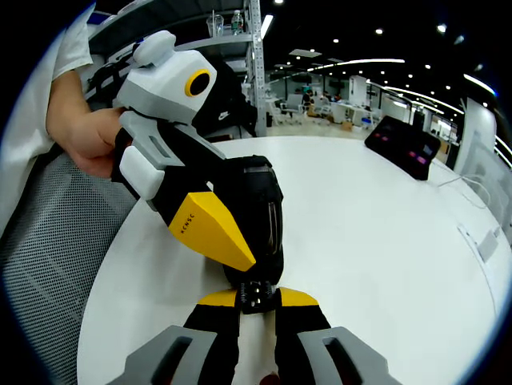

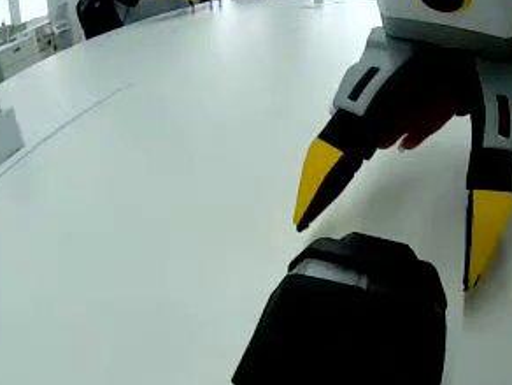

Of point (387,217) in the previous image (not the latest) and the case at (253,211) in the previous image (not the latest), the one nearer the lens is the case at (253,211) in the previous image (not the latest).
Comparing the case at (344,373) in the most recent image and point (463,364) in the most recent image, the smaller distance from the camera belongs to the case at (344,373) in the most recent image.
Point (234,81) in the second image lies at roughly 47.6 centimetres from the camera.
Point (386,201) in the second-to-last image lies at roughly 21.7 centimetres from the camera.
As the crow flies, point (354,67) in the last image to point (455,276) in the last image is 13.3 centimetres.
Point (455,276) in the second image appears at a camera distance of 18.1 centimetres.
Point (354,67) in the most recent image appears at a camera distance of 20.3 centimetres.
